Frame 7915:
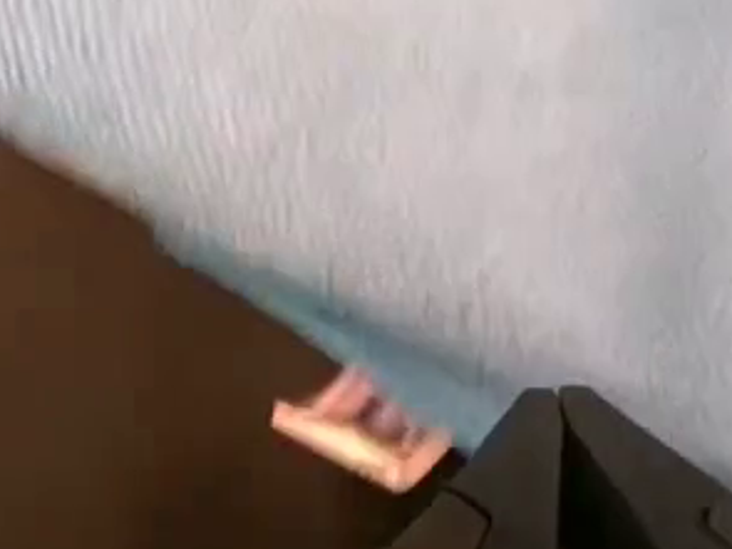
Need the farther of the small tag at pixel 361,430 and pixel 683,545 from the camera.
The small tag at pixel 361,430
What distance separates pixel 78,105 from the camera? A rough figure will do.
14 cm
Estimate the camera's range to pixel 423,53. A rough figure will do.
13 cm
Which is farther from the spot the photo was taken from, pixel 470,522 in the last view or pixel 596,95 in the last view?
Pixel 596,95 in the last view
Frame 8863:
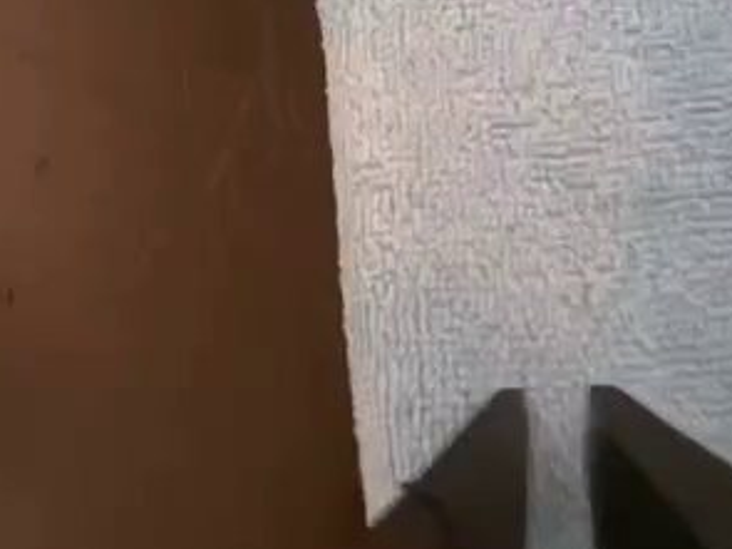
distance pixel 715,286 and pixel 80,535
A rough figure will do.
12 cm
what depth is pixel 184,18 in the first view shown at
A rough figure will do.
14 cm
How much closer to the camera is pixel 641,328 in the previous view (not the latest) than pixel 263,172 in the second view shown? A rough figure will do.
2 cm
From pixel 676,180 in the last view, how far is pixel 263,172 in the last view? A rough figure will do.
7 cm
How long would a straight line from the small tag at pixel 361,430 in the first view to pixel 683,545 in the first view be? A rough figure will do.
8 cm
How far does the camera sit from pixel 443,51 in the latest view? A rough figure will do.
14 cm
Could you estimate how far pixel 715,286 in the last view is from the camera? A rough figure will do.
12 cm
